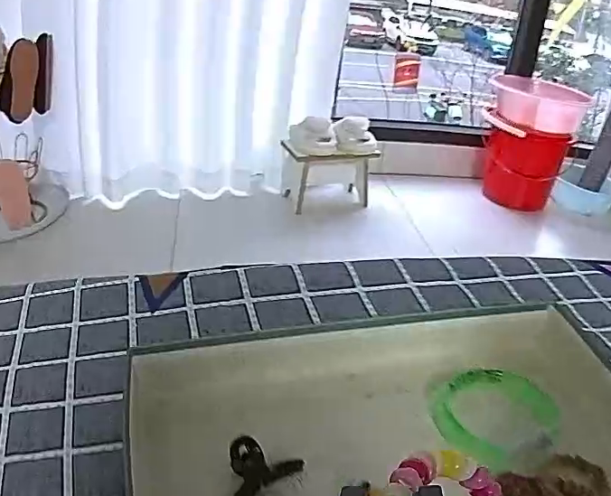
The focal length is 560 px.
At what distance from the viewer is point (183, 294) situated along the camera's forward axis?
408mm

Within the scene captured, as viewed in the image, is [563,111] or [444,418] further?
[563,111]

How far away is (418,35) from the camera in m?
1.924

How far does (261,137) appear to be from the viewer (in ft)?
6.072

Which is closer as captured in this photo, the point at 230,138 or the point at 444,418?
the point at 444,418

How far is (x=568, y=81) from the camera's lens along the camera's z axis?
204.1cm

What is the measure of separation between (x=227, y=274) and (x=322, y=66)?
1.469m

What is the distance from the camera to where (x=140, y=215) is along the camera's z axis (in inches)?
68.41

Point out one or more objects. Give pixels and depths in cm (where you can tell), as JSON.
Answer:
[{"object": "cream tray", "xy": [171, 465], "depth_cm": 26.9}, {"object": "green bangle", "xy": [493, 411]}]

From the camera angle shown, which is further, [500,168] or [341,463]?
[500,168]

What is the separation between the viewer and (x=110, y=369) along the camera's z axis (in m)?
0.336

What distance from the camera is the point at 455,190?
203.1 cm

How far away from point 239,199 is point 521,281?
1.483 metres

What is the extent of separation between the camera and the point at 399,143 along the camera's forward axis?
80.24 inches

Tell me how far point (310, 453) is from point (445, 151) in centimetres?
192.8

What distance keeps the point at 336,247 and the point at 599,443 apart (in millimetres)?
1332

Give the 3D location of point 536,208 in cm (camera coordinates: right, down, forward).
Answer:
(84.5, -17.0, 194.8)

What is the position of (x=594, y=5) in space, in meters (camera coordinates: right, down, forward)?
(1.088, -1.036, 1.883)
